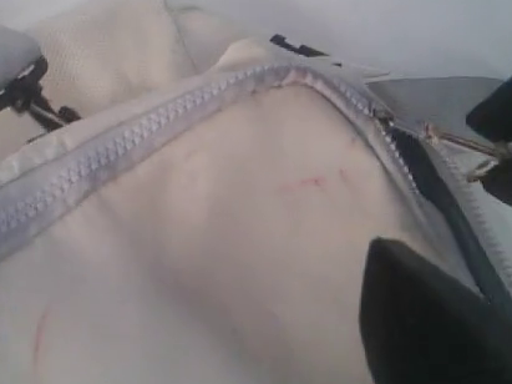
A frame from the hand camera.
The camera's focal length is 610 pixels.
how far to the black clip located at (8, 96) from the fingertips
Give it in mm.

I estimate 162 mm.

